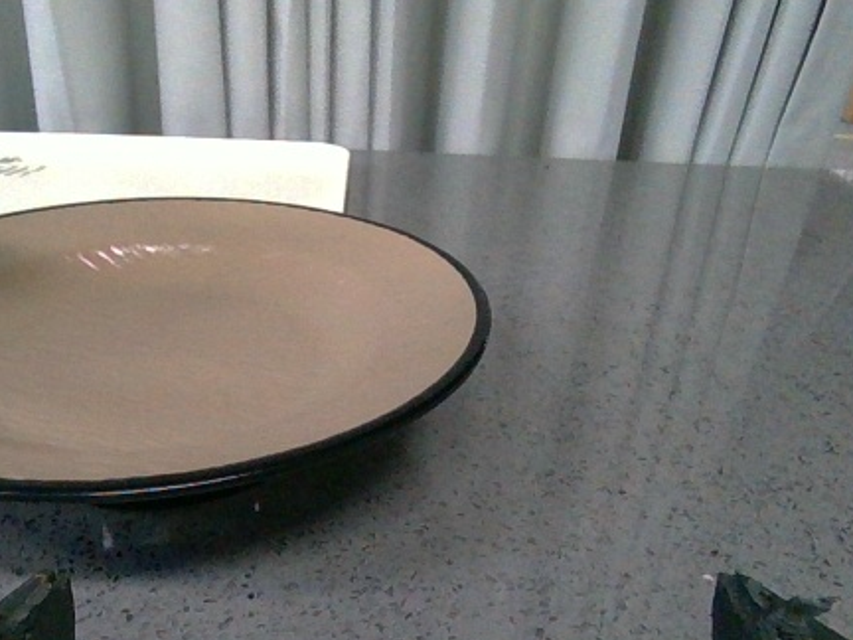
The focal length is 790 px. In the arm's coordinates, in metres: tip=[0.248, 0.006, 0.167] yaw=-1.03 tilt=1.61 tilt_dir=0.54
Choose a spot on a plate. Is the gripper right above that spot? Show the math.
Plate: at (135, 340)
Spot straight below the gripper: below the picture
Offset right in the picture ≈ -0.075 m
Offset up in the picture ≈ 0.196 m
Picture right, in the arm's axes = (cos(yaw), sin(yaw)) = (cos(-1.03), sin(-1.03)) = (0.515, -0.857)
Picture up, in the arm's axes = (-sin(yaw), cos(yaw)) = (0.857, 0.515)
Move = offset right × picture right + offset up × picture up = -0.075 × (0.515, -0.857) + 0.196 × (0.857, 0.515) = (0.129, 0.165) m
New position = tip + move = (0.248, 0.006) + (0.129, 0.165) = (0.377, 0.171) m
Distance to move = √(0.129² + 0.165²) = 0.209 m
Lined up (within 0.02 m)? 0.209 ≥ 0.02, so no
